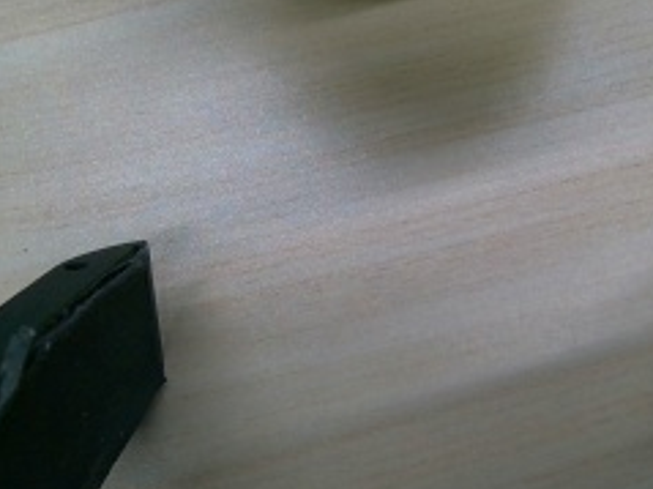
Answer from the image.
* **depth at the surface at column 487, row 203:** 10.0 cm.
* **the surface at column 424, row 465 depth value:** 9.4 cm.
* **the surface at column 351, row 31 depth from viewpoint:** 10.8 cm.
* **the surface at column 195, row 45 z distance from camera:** 11.1 cm.
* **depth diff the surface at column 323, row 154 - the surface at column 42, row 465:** 3.7 cm.
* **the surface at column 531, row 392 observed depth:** 9.3 cm.
